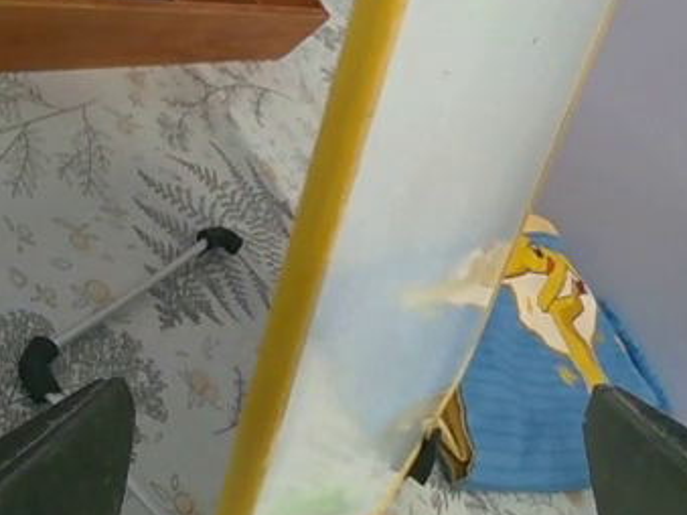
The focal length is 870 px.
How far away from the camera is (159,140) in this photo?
0.46 m

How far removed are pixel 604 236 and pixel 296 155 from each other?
0.44 meters

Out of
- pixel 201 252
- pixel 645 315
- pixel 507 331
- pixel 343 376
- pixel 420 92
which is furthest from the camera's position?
pixel 645 315

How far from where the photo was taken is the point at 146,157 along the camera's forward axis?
444 mm

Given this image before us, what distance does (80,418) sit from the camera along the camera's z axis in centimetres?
12.2

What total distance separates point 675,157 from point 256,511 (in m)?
0.78

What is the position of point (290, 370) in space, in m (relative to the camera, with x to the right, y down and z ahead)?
(-0.008, 0.018, 0.141)

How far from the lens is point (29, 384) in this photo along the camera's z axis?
31.6cm

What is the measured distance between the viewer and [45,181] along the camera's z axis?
15.00 inches

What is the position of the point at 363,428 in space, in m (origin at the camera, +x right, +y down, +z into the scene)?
(0.006, 0.048, 0.241)

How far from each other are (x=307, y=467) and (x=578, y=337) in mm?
641

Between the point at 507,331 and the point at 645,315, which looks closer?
the point at 507,331

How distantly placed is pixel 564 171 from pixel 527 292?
211 mm

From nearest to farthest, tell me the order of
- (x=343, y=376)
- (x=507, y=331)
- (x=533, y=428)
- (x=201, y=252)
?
(x=343, y=376) → (x=201, y=252) → (x=533, y=428) → (x=507, y=331)

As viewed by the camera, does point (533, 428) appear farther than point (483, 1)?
Yes

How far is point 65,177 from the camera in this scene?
1.286ft

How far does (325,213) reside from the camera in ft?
0.42

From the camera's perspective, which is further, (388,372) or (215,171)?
(215,171)

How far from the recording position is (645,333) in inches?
35.07

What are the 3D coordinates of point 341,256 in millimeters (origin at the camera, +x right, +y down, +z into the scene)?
(0, 0, 139)

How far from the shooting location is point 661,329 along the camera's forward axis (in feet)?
2.90

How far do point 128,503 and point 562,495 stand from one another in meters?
0.38

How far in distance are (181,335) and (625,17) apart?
0.61m
